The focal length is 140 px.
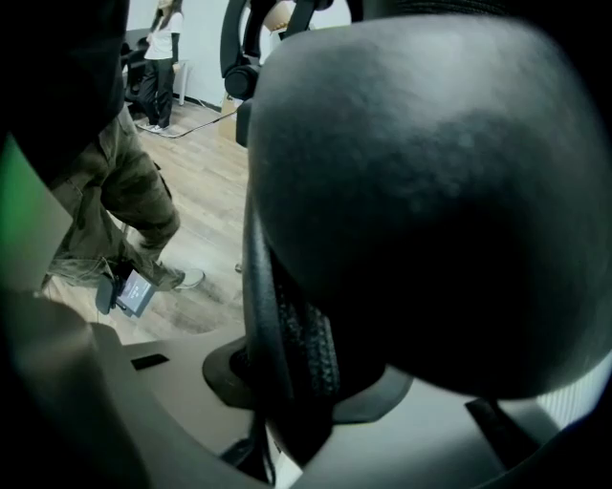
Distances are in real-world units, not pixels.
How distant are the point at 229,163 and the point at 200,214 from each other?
0.681 meters

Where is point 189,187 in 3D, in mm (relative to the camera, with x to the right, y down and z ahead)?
(-1006, -474, 971)

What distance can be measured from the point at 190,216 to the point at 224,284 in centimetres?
58.0

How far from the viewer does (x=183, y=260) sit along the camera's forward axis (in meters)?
0.775

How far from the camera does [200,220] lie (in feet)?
3.055

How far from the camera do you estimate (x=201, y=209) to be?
0.964m

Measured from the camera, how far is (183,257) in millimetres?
782

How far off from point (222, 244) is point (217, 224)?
6.49 inches

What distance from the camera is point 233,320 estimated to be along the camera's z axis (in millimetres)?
793

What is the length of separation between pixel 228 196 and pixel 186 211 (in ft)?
1.191

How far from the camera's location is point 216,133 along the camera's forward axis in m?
1.343

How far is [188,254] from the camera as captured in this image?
80.8cm

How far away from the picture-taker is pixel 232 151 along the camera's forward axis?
135.5 centimetres

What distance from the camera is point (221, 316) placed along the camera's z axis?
30.16 inches

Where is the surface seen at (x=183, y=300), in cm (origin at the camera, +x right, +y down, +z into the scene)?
(-77.2, 34.8, 68.6)

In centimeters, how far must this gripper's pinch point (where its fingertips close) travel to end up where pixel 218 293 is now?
95.1

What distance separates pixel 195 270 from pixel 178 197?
2.090 ft

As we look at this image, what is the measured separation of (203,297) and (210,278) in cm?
13.2

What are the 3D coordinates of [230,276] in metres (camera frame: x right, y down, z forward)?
(-0.530, 0.223, 0.898)
